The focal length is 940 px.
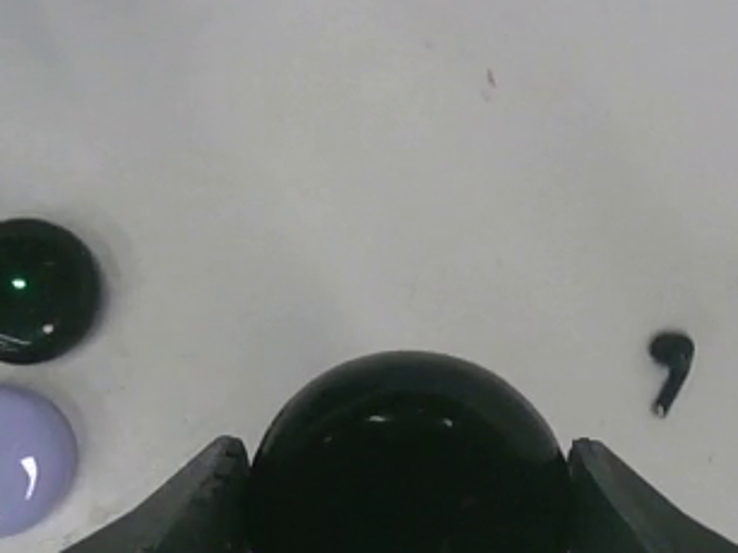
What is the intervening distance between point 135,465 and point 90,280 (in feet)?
0.21

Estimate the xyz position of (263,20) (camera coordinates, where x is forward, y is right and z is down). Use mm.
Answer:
(365, -40, -96)

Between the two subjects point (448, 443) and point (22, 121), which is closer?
point (448, 443)

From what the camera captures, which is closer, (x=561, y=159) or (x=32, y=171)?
(x=32, y=171)

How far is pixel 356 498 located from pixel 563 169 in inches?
10.34

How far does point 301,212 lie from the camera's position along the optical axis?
35.0 cm

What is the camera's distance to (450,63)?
0.37 metres

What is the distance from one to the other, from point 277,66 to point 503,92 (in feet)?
0.29

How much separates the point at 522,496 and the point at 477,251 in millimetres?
231

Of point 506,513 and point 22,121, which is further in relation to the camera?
point 22,121

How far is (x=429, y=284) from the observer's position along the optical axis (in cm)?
35.1

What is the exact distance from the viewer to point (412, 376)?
0.13 metres

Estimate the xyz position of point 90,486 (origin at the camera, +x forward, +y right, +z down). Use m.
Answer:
(0.316, -0.094, 0.071)

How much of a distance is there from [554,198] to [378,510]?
25.5cm

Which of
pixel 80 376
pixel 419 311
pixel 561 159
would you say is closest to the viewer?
pixel 80 376

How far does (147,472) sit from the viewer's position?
320 millimetres

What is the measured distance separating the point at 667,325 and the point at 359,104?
14.7 cm

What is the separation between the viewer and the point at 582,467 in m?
0.13

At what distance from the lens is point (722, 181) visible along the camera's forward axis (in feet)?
1.24

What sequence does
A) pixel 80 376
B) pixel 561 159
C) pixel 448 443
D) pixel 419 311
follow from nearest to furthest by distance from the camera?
pixel 448 443
pixel 80 376
pixel 419 311
pixel 561 159

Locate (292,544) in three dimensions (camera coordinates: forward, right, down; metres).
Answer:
(0.132, -0.011, 0.038)

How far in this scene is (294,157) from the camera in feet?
1.16

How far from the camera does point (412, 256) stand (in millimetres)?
352
